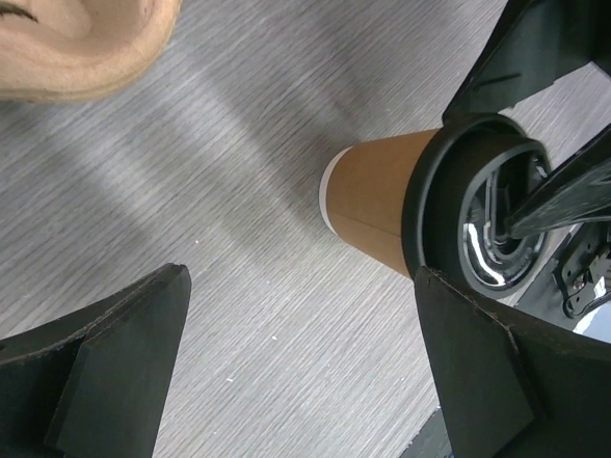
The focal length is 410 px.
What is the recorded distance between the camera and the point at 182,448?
0.23 metres

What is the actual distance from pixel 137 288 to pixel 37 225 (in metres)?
0.09

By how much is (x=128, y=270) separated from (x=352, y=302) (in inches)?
5.62

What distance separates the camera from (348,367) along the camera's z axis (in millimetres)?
283

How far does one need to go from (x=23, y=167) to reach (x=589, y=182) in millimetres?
224

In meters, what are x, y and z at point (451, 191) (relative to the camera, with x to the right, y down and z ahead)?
(0.057, -0.015, 0.159)

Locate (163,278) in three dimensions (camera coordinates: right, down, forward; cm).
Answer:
(-4.4, 1.5, 12.6)

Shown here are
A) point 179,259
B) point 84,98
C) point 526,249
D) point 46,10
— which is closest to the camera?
point 84,98

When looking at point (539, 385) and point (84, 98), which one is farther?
point (84, 98)

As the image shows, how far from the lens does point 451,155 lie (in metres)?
0.17

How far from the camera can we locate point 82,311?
99mm

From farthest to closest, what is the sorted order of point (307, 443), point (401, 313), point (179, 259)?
point (401, 313)
point (307, 443)
point (179, 259)

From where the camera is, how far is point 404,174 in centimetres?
17.2

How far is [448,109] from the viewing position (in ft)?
0.68

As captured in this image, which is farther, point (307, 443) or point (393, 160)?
point (307, 443)

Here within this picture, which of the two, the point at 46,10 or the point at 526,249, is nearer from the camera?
the point at 46,10

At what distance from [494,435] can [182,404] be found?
0.18 metres

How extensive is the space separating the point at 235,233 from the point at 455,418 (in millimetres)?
146

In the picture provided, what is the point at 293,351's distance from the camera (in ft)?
0.84

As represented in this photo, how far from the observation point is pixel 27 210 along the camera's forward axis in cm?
17.4

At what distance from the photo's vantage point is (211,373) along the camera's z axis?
0.23m

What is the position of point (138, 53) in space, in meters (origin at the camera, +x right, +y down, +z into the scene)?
(-0.052, -0.054, 0.126)

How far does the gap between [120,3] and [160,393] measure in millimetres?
125
